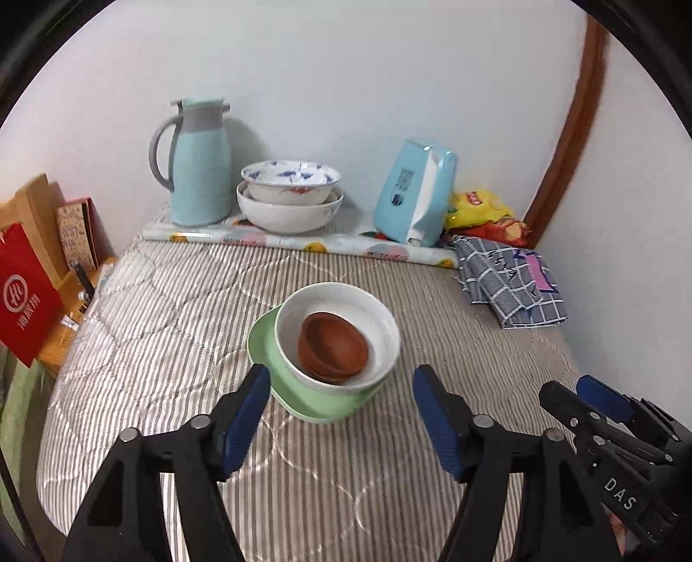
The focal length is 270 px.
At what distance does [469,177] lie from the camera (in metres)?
0.555

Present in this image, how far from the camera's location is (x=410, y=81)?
15.34 inches

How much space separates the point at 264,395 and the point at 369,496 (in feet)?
0.640

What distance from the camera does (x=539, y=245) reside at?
63.0 centimetres

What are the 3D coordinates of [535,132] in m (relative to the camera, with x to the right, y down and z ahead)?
(0.505, -0.440, 0.446)

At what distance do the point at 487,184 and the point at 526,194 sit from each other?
6.09 inches

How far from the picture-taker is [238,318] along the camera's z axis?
1.073 feet

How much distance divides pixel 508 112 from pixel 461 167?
0.207m

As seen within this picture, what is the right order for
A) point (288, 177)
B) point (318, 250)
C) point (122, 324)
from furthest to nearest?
point (288, 177) > point (318, 250) > point (122, 324)

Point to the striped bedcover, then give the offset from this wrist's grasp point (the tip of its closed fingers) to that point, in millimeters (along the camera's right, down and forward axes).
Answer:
(173, 311), offset (-230, -20, 180)

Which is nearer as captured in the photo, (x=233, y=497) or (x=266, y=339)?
(x=233, y=497)

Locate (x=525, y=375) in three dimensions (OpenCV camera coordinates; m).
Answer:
(0.299, 0.122, 0.346)

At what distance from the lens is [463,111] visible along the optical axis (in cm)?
43.3

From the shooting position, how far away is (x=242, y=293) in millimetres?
358

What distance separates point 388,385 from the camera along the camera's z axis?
0.302 m

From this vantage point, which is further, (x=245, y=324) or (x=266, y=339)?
(x=245, y=324)

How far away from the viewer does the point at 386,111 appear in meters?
0.440

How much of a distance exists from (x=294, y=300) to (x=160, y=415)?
198 millimetres
